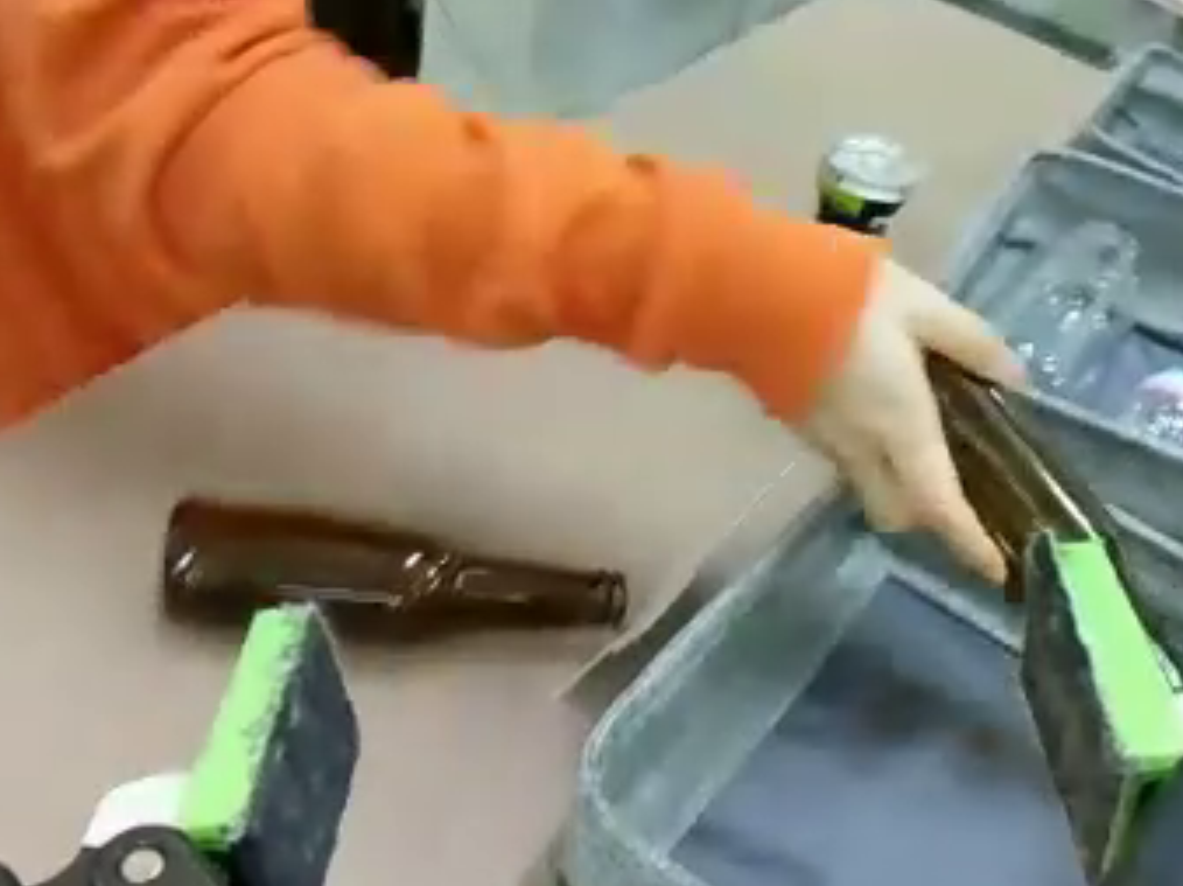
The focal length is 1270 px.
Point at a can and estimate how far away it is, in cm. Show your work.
Position in the image: (866, 180)
Edges: (822, 170), (909, 195)
Span in pixels = √((909 - 822)² + (195 - 170)²) = 91 px
Real span ≈ 4.9 cm
Depth = focal length × real span / span in pixels = 1270 × 4.9 / 91 = 68.4 cm
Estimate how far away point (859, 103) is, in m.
1.04
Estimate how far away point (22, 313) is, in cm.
66.7
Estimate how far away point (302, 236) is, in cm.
46.7
